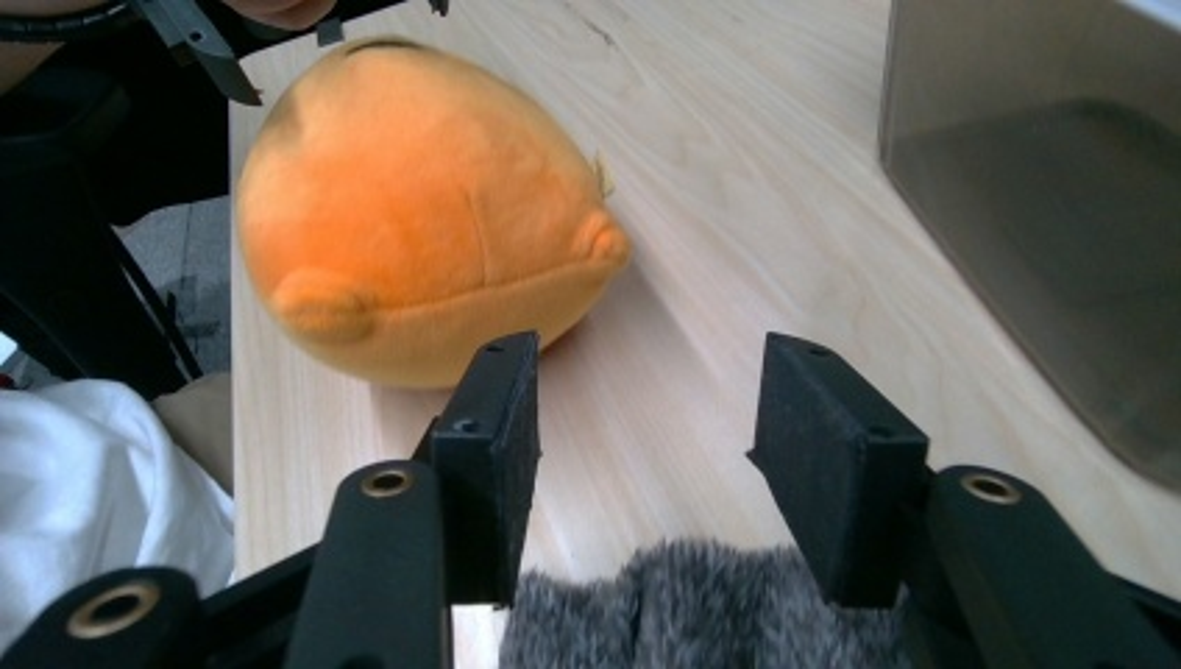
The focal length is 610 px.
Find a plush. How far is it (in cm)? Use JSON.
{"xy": [433, 241], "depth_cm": 17.5}
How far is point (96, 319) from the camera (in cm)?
47.3
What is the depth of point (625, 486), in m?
0.206
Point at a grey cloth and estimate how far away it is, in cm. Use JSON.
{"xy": [706, 606], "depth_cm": 15.8}
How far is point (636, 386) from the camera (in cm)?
23.1
